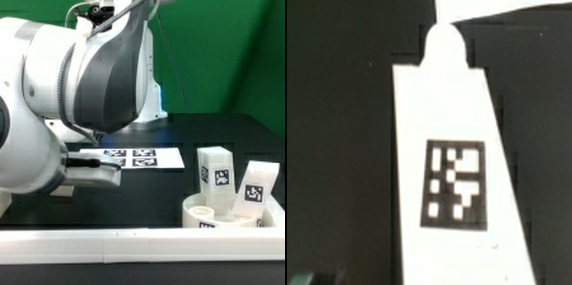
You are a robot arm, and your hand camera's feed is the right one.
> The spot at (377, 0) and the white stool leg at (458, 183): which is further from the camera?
spot at (377, 0)
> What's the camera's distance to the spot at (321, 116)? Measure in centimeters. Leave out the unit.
15.5
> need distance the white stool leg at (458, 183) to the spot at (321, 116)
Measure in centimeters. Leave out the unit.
9.7
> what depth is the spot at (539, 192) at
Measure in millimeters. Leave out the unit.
123
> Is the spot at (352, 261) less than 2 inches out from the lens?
No
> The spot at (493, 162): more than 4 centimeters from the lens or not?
Yes
